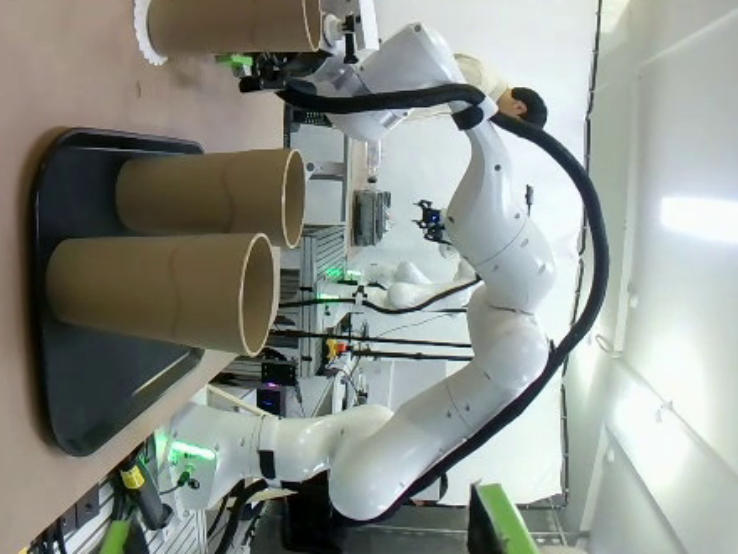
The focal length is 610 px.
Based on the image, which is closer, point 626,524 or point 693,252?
point 693,252

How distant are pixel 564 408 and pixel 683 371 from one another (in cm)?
111.1

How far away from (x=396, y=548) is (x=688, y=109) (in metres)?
3.545

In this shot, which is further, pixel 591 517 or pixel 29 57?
pixel 591 517

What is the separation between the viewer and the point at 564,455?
3.749m

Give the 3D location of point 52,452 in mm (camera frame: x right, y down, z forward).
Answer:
(-247, 139, 420)

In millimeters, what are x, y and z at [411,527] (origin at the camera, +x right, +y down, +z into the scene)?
(360, 1959, 4494)

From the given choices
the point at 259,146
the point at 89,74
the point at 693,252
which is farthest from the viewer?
the point at 693,252

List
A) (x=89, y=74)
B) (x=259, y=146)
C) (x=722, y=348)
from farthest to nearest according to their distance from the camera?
(x=722, y=348) > (x=259, y=146) > (x=89, y=74)

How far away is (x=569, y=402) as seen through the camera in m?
4.121

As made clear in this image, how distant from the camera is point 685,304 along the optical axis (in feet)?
9.626

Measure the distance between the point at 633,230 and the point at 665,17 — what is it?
1.401m

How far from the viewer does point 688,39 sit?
290.3 cm

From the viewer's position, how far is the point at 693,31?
2.842 metres

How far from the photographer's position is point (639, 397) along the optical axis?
3360 millimetres

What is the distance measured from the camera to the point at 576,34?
333.0 cm

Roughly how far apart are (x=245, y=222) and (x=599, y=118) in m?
3.942

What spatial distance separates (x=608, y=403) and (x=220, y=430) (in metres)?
3.566

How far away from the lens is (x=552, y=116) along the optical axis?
11.228 ft

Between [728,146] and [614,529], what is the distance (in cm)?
238.6

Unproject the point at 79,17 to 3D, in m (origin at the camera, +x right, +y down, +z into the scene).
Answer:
(-0.224, -0.207, 0.412)

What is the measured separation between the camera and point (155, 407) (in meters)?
0.608
